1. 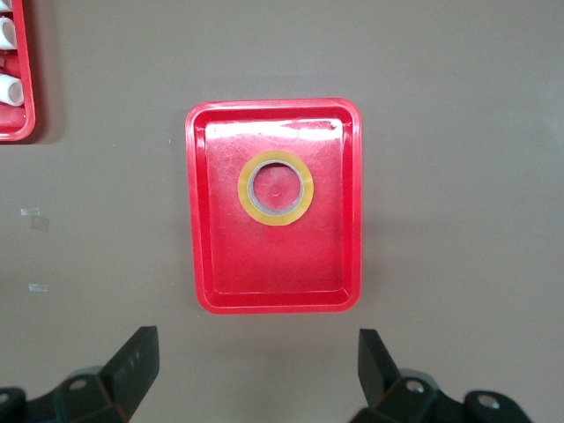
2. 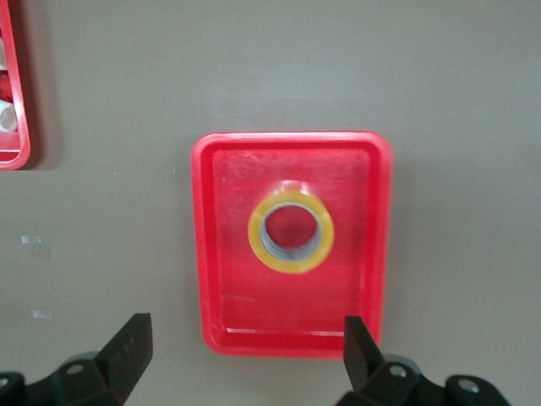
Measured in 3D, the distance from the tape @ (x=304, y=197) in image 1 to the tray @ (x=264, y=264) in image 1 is 14.2 centimeters.
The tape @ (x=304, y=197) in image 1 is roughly 11.1 centimeters across.
